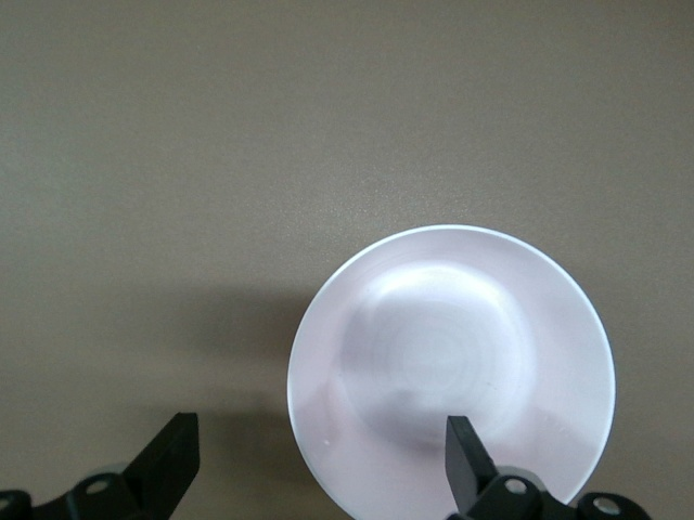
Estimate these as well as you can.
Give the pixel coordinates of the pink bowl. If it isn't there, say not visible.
(451,359)
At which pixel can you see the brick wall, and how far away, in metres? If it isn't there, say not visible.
not visible
